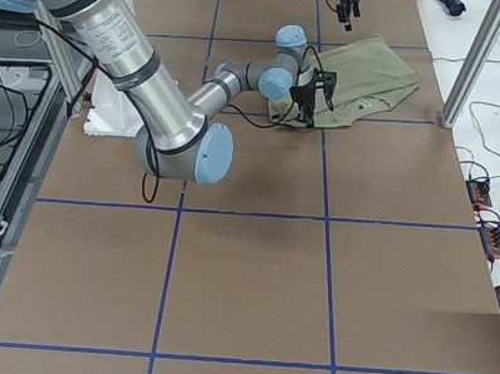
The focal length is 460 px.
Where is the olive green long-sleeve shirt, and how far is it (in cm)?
(353, 81), 156.5 cm
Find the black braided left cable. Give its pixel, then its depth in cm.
(302, 66), 118.1 cm
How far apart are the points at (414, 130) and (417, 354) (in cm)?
73.6
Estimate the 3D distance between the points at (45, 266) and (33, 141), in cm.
153.1
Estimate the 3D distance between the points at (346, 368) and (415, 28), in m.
1.390
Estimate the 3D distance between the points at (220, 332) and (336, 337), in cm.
26.5
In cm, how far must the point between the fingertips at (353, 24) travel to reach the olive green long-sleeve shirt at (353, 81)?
21.1
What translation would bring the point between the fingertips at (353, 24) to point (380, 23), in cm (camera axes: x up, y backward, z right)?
8.8, -19.0, 15.3
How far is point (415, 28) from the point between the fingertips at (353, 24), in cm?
33.8
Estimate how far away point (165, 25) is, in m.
1.769
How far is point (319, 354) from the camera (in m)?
1.029
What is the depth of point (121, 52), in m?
0.699
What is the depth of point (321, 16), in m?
1.813
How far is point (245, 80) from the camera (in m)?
1.196
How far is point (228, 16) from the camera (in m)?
1.801
